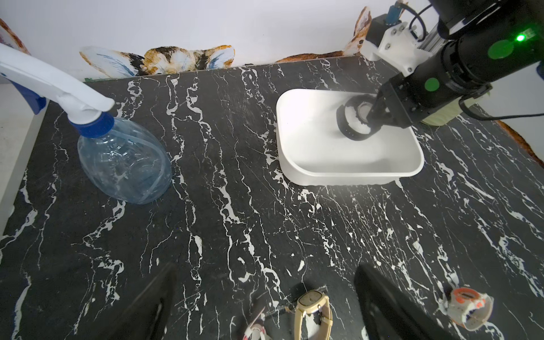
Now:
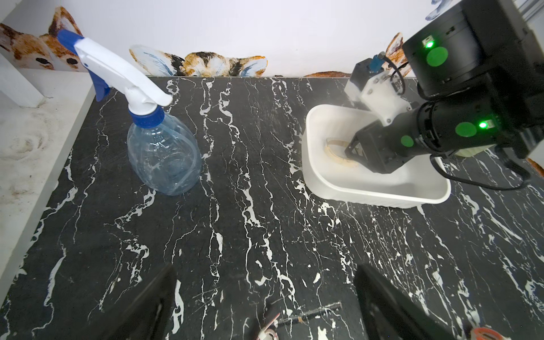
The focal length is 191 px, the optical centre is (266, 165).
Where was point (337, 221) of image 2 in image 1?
[318, 206]
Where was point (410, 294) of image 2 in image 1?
[393, 267]
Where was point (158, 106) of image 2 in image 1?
[102, 112]
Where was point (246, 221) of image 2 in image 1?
[225, 219]
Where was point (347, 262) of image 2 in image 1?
[330, 245]
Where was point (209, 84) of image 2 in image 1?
[174, 81]
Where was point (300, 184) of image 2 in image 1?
[278, 174]
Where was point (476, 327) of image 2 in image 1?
[456, 288]
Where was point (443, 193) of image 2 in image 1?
[417, 165]
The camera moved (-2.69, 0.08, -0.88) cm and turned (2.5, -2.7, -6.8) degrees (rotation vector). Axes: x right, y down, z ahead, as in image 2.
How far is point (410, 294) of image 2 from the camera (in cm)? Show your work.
Match in image 1: (393, 267)
Lens distortion: small, but non-square pixels can throw off triangulation
Depth ≈ 28.1 cm
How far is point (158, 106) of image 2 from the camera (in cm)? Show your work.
Match in image 1: (102, 112)
Lens distortion: small
Without the rotation = (102, 112) rotated by (-2.5, 2.7, 6.8) degrees = (125, 105)
Parallax in x = 125 - 158 = -33 px
Pixels from centre = 125 - 266 = -141 px
Depth = (focal length × move right - pixels from centre × move ahead) / parallax = (191 × (-2.69) - (-141) × (-0.88)) / (-33) = (-513.79 - 124.08) / (-33) = -637.87 / (-33) = 19.3 cm
